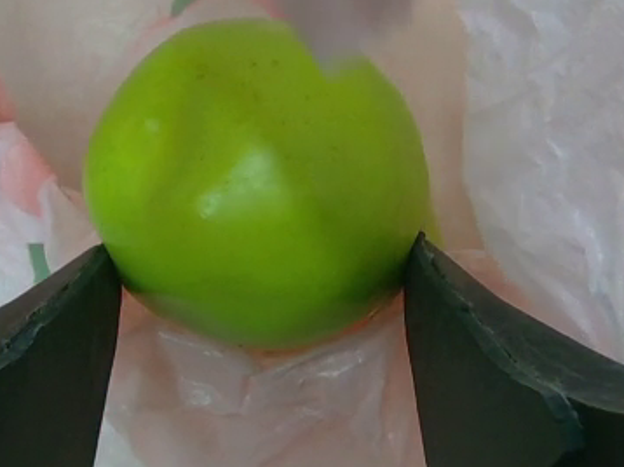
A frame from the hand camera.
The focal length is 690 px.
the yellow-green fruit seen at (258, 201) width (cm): 6.3
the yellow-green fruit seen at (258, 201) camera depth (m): 0.117
